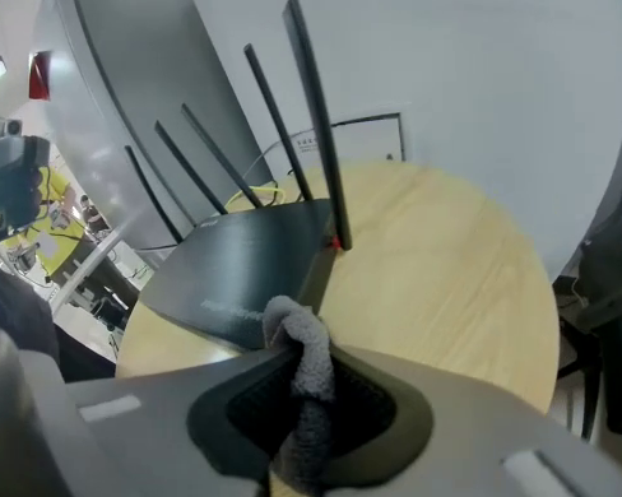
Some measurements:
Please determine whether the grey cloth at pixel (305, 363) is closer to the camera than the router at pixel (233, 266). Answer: yes
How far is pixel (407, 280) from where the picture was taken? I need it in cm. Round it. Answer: 15
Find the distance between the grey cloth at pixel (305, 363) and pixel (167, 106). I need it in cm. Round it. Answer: 63
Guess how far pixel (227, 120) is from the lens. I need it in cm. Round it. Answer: 57
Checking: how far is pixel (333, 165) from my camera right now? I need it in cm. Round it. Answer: 13
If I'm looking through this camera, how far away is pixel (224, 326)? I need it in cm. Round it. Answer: 13
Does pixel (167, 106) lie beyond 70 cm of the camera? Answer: no
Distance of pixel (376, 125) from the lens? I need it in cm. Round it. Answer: 33
